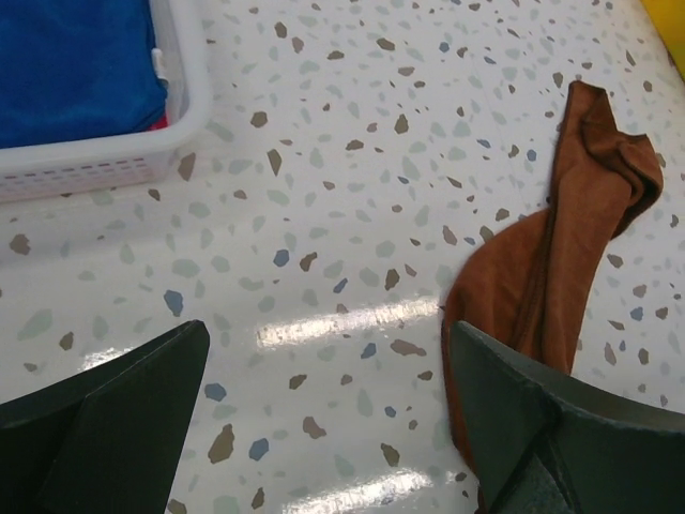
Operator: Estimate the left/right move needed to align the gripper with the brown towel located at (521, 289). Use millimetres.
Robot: Best guess: 168mm to the right.
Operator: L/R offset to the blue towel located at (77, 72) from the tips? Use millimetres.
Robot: About 197mm to the left.
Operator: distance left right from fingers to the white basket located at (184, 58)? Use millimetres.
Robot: Roughly 96mm to the left.
